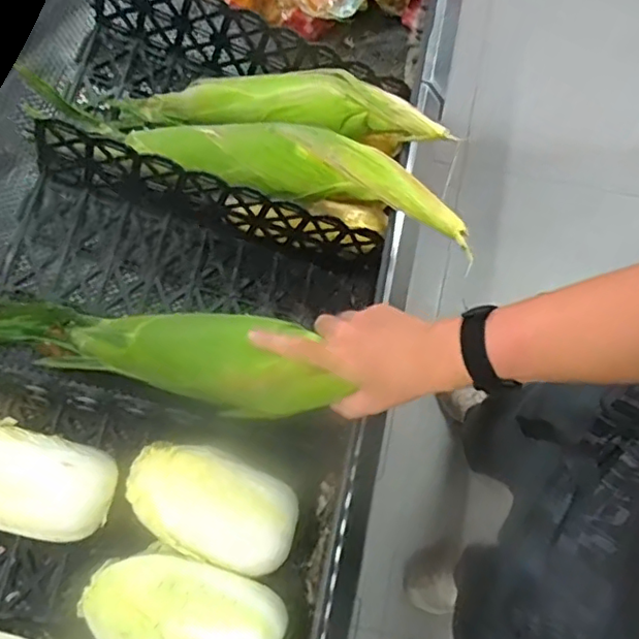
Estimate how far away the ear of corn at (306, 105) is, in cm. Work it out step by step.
Endpoints: (113, 103), (445, 127)
Actual span ≈ 36.8 cm
Span in pixels = sqrt((445 - 113)^2 + (127 - 103)^2) = 333 px
Focal length ≈ 630 px
Depth = focal length * actual span / span in pixels = 630 * 36.8 / 333 = 69.6 cm
